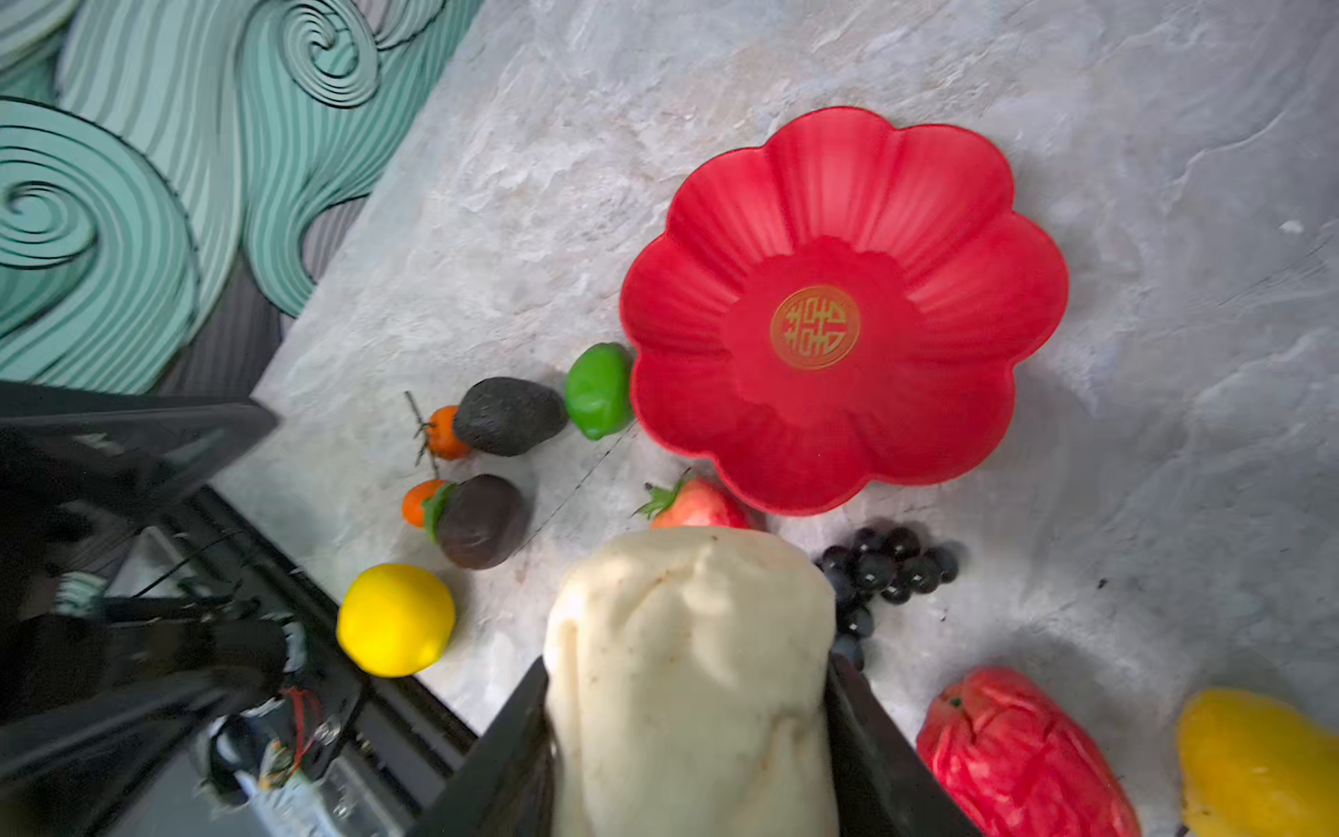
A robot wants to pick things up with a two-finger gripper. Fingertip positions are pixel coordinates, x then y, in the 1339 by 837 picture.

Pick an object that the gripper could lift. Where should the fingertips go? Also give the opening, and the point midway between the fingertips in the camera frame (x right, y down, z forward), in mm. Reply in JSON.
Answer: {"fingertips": [[398, 692], [416, 550]], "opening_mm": 88, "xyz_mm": [-201, 138, 336]}

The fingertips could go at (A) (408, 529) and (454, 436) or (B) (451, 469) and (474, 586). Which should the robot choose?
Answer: B

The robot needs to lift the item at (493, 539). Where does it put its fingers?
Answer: [[455, 583], [477, 470]]

